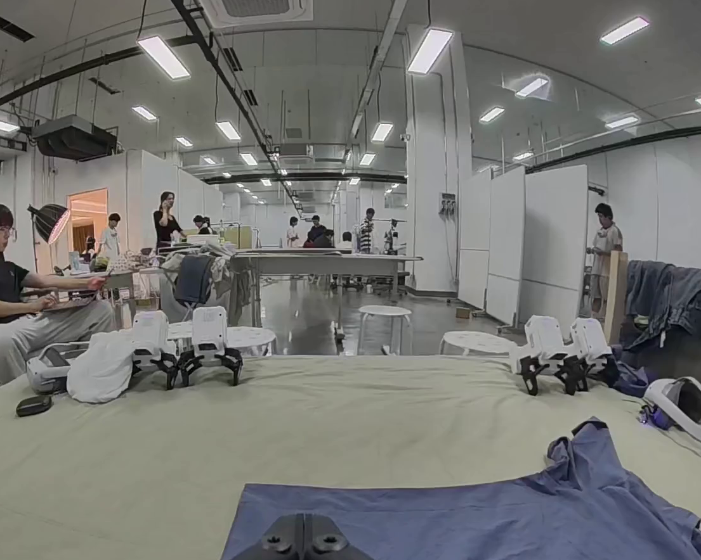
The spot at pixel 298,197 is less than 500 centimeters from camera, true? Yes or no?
no
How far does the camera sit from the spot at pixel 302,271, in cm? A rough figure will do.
roughly 236 centimeters
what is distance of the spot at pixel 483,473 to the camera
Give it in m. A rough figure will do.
roughly 0.46 meters
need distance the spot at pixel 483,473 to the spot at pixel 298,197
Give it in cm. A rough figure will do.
roughly 735 centimeters
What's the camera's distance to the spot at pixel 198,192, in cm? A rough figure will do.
roughly 726 centimeters
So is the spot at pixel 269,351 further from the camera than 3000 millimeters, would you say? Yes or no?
no
